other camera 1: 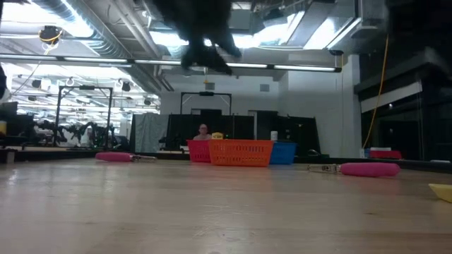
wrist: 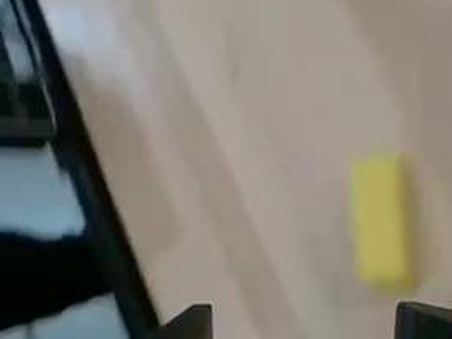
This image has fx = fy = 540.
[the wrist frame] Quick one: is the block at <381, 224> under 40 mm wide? yes
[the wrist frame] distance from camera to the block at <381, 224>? approx. 218 mm
